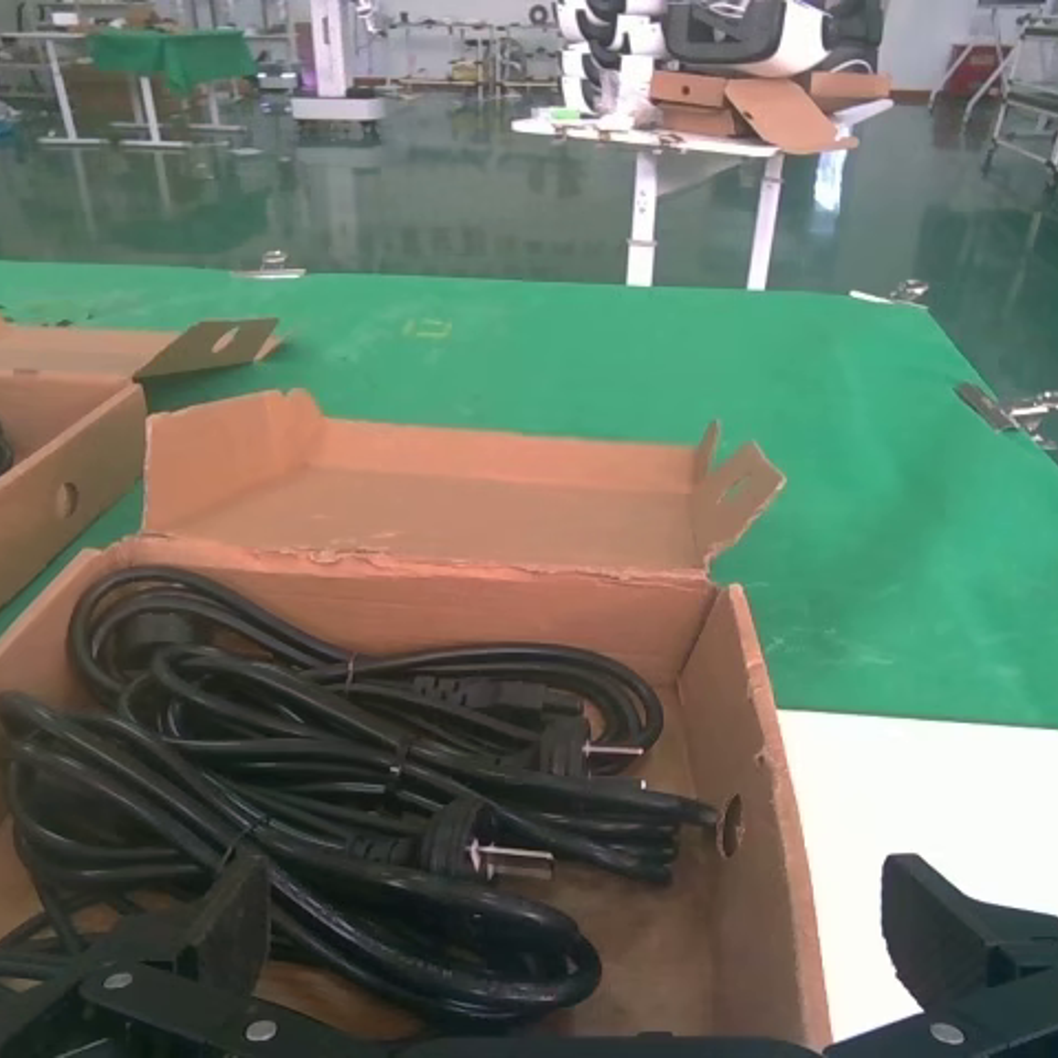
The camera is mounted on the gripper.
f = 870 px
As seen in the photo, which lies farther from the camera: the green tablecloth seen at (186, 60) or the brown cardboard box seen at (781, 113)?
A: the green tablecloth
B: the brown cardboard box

A: the green tablecloth

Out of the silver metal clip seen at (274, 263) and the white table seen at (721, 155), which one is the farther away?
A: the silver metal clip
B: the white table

B: the white table

